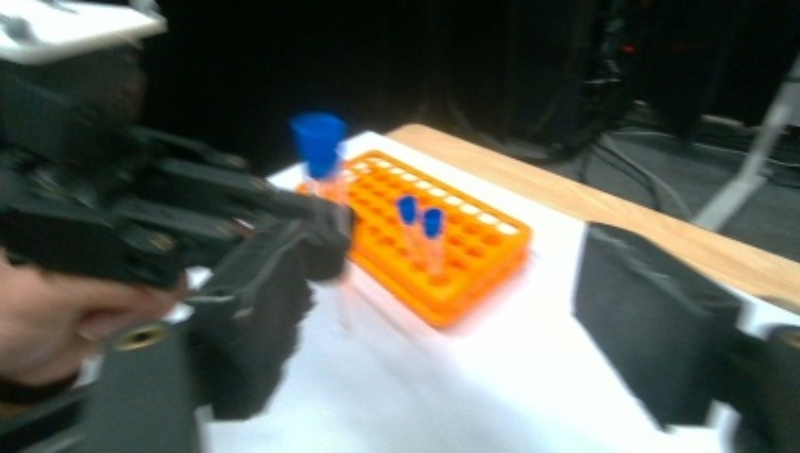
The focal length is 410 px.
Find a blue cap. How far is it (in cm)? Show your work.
Location: (317, 127)
Endpoints: (298, 149), (342, 139)
Size in pixels = √((342 − 298)² + (149 − 139)²) = 45 px
Real size ≈ 1.6 cm
Depth = focal length × real size ÷ size in pixels = 410 × 1.6 ÷ 45 = 14.6 cm
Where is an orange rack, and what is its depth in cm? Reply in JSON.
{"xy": [483, 236], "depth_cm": 36.8}
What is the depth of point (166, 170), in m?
0.171
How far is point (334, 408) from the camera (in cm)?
30.4
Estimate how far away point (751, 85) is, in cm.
165.1
